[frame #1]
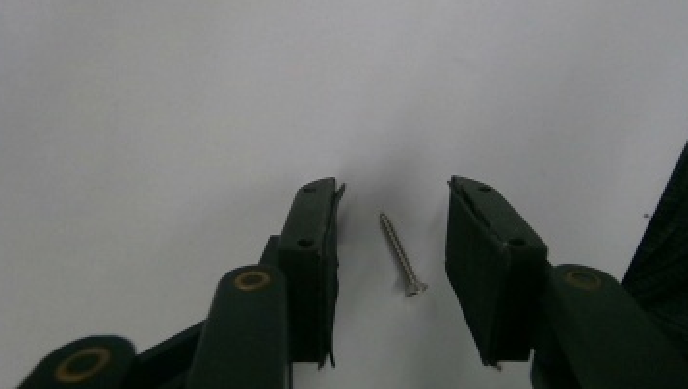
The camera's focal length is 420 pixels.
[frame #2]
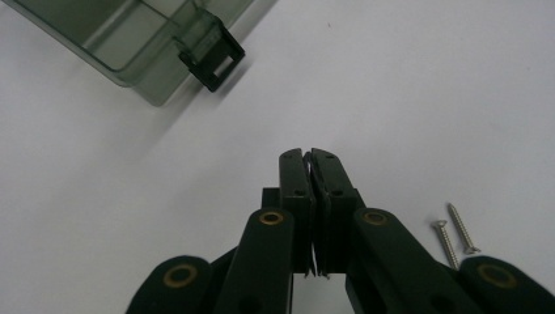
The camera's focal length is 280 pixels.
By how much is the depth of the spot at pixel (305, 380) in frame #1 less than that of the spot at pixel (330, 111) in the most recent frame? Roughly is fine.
3 centimeters

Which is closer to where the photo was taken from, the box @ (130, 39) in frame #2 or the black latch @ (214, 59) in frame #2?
The black latch

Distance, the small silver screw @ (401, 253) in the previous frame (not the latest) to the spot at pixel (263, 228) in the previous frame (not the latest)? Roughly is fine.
4 centimeters

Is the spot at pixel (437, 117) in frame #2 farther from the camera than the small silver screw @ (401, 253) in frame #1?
Yes

